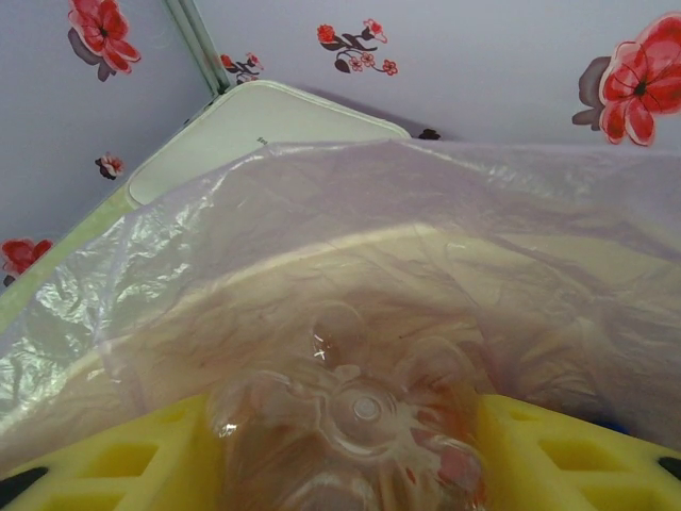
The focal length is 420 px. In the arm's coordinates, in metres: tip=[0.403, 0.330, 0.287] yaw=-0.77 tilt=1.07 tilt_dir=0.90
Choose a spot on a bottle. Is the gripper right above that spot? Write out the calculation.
Bottle: pixel (361, 407)
Spot straight below the gripper: (357, 427)
Offset right in the image ≈ 0.001 m
Offset up in the image ≈ 0.005 m
Image right, in the arm's axes = (cos(yaw), sin(yaw)) = (cos(-0.77), sin(-0.77)) = (0.718, -0.696)
Image up, in the arm's axes = (-sin(yaw), cos(yaw)) = (0.696, 0.718)
Move = offset right · image right + offset up · image up = 0.001 · (0.718, -0.696) + 0.005 · (0.696, 0.718) = (0.004, 0.003) m
Target = tip + move = (0.403, 0.330) + (0.004, 0.003) = (0.407, 0.333) m
Distance to move = √(0.004² + 0.003²) = 0.005 m
Lined up (within 0.02 m)? 0.005 < 0.02, so yes
